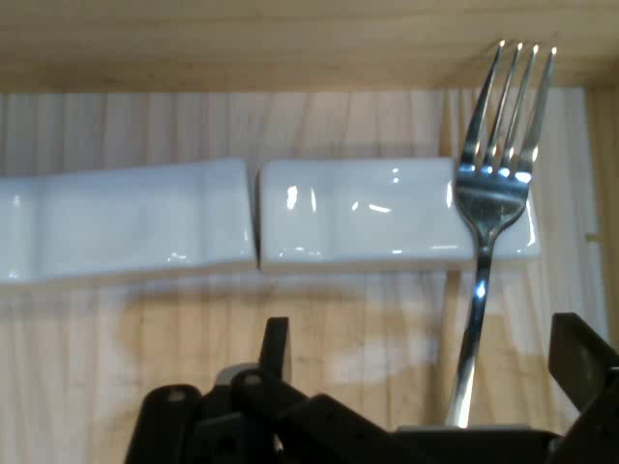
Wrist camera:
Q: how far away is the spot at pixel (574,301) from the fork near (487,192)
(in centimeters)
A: About 6.1cm.
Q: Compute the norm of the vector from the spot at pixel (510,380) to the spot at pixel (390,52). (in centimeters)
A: About 13.5cm apart.
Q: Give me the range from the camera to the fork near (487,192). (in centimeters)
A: It's roughly 22.1cm from the lens.
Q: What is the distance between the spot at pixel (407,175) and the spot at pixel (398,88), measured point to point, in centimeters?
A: The distance is about 4.4cm.
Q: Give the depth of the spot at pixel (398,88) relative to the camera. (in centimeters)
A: Its depth is about 24.7cm.
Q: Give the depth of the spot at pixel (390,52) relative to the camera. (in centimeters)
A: Its depth is about 21.5cm.
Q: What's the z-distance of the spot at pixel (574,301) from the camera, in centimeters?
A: 23.7cm, roughly.
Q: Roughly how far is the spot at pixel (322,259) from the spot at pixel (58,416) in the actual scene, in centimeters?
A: About 11.8cm, straight-line.
